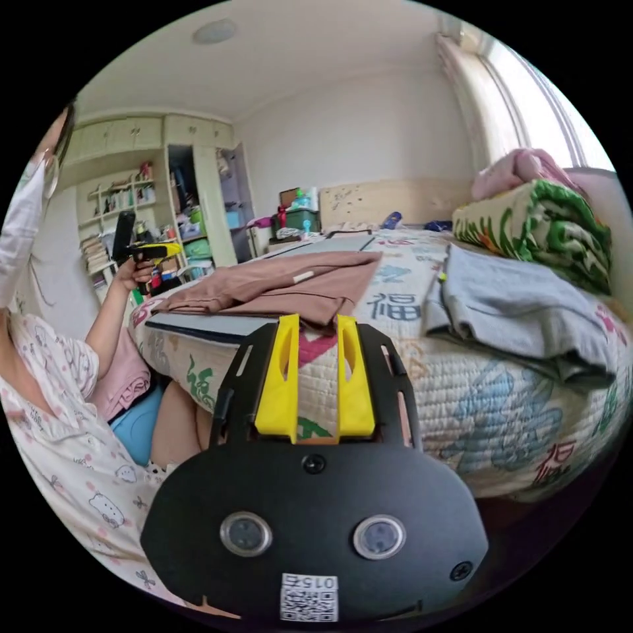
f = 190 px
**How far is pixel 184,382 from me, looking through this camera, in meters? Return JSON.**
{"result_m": 0.471}

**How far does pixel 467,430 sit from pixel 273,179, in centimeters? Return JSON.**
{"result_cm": 433.6}

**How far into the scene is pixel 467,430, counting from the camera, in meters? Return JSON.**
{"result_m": 0.166}

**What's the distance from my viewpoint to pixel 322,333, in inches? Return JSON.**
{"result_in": 12.4}

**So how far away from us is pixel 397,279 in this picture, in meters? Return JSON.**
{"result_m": 0.479}

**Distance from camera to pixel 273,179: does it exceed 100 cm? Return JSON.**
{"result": true}

